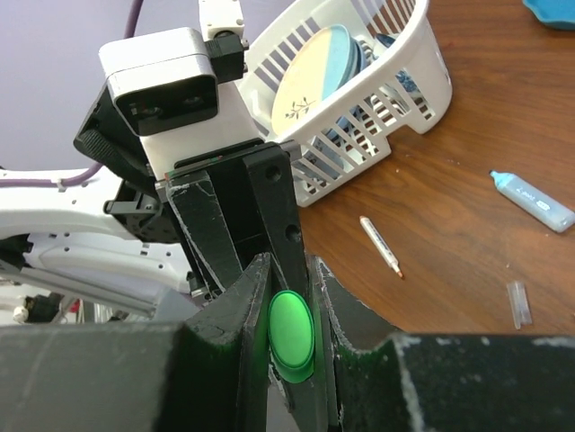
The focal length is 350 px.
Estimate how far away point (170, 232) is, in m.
0.304
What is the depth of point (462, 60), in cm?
51.6
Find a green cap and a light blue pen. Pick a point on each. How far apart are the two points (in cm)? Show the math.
Green cap: pixel (290, 323), depth ≈ 11.4 cm
Light blue pen: pixel (526, 195), depth ≈ 36.5 cm
Gap in the image plane ≈ 25.0 cm
Depth gap = 36.5 - 11.4 = 25.1 cm
Total distance = √(gap in the image plane² + depth gap²) = √(25.0² + 25.1²) = 35.4 cm
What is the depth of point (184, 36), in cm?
14.3
